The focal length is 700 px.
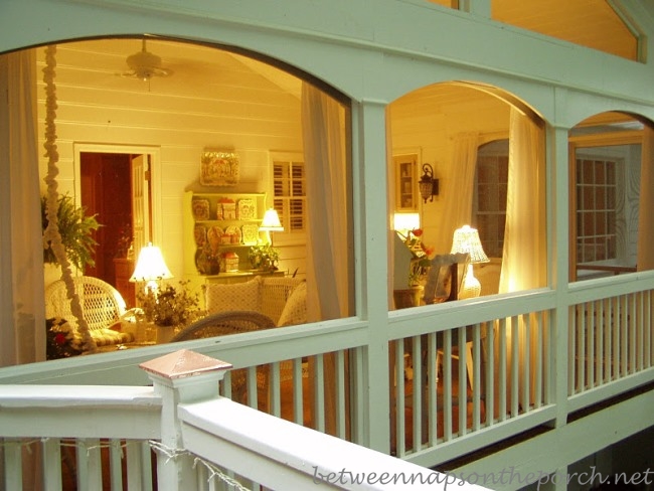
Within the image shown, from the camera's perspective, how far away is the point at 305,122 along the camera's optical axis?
353cm

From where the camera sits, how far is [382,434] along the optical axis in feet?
11.3

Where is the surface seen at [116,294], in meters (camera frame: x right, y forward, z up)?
(-1.94, 6.43, -0.45)

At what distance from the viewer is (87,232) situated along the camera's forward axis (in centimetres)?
584

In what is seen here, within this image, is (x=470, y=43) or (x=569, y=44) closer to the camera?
(x=470, y=43)

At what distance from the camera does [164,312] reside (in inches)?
180

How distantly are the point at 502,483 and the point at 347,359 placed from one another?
4.36ft

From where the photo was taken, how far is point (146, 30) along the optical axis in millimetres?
2605

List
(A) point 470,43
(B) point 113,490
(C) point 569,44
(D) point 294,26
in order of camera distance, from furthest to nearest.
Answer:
(C) point 569,44, (A) point 470,43, (D) point 294,26, (B) point 113,490

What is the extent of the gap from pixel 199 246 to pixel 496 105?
3.58 meters

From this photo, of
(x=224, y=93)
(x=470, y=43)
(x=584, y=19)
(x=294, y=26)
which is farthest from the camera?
(x=224, y=93)

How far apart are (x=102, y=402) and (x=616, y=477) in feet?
22.2

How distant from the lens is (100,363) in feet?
8.11

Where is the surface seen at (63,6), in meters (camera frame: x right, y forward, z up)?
(-0.90, 2.40, 0.82)

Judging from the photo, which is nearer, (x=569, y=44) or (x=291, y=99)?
(x=569, y=44)

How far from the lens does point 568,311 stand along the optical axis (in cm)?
480

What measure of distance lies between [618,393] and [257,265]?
4.09 metres

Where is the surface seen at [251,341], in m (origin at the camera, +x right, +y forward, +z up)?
(-0.32, 2.91, -0.40)

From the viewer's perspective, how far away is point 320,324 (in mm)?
3229

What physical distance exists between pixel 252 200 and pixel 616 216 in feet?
13.0

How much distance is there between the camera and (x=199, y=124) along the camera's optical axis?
7.75 meters

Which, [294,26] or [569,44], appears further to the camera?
[569,44]

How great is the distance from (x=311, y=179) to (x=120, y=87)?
4.27 meters
